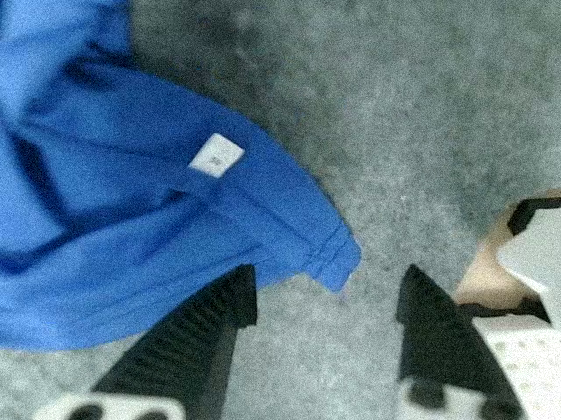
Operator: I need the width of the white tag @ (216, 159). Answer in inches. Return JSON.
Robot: {"value_in": 0.5}
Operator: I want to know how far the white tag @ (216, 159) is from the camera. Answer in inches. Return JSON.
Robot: {"value_in": 6.2}
